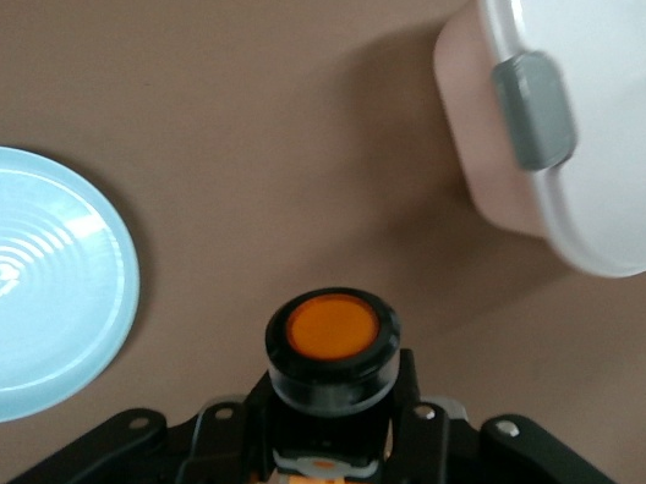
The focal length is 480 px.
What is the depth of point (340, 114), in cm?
39.2
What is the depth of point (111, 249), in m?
0.337
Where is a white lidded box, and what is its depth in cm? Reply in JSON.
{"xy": [627, 75], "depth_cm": 28.7}
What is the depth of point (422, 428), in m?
0.110
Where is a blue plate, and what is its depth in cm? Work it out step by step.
Pixel: (37, 281)
Endpoints: (58, 163), (58, 402)
Size in the image = 402 − 163 = 239 px
Real size ≈ 16.6 cm
Distance = focal length × real size / size in the image = 480 × 16.6 / 239 = 33.3 cm
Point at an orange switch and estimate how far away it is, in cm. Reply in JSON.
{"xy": [330, 335], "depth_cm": 11.9}
